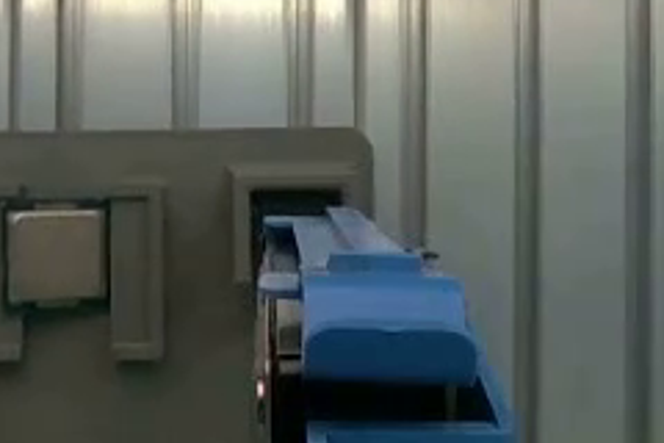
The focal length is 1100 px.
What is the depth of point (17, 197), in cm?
36.4
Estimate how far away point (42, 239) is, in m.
0.362
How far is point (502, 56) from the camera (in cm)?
38.6
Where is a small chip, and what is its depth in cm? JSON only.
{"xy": [59, 256], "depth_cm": 36.3}
